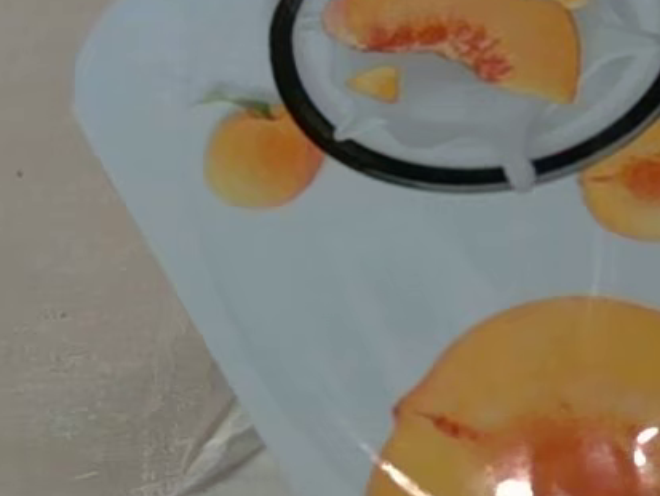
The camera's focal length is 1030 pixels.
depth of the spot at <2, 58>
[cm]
About 13.3 cm from the camera.
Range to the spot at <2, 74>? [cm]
13.2 cm or so.
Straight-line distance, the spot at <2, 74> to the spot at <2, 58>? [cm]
Looks like 0.2 cm.
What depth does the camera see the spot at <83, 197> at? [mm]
Roughly 124 mm from the viewpoint.
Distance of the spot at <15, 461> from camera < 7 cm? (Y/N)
N
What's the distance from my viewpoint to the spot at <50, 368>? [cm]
It's 11.7 cm away.
